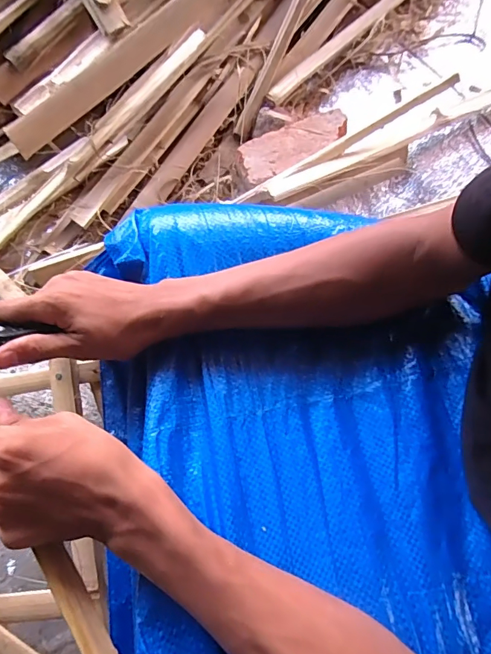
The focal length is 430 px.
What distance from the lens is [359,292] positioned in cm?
37.9

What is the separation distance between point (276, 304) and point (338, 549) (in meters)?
0.21

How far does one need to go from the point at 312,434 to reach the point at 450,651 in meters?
0.19

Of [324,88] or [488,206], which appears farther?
[324,88]

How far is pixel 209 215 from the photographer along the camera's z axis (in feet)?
1.48

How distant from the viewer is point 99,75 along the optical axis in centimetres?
50.3

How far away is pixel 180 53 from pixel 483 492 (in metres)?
0.61

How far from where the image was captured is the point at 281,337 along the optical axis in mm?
411

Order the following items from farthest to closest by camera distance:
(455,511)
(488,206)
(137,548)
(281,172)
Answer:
(281,172) → (455,511) → (488,206) → (137,548)

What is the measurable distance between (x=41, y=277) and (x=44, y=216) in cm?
10.3

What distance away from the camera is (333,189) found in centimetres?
56.3

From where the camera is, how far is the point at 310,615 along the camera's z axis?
10.39 inches

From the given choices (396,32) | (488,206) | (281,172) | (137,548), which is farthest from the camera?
(396,32)

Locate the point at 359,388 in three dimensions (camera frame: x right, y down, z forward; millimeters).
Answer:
(102, 62, 402)

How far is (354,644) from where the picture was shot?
0.856 ft

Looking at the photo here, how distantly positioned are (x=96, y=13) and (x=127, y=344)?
0.45 m

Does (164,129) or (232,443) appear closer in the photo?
(232,443)

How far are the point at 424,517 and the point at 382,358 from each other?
140 mm

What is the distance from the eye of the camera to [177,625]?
11.08 inches

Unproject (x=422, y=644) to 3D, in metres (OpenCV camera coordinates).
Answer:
(0.131, 0.242, 0.314)

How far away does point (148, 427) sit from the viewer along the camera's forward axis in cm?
34.6

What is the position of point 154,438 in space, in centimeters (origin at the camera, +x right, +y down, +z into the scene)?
(-7.7, 9.6, 34.3)

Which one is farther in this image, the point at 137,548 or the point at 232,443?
the point at 232,443
